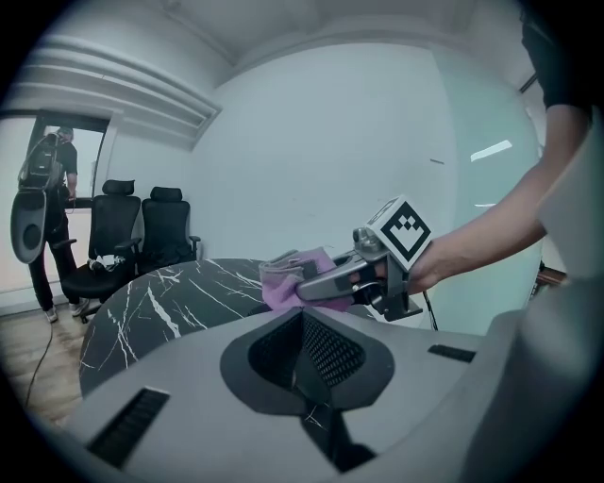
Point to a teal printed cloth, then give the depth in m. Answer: Not in view.
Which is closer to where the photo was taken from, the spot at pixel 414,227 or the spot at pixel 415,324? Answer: The spot at pixel 414,227.
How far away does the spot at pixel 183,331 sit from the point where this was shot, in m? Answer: Approximately 0.223 meters.
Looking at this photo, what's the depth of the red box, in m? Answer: No red box in view.
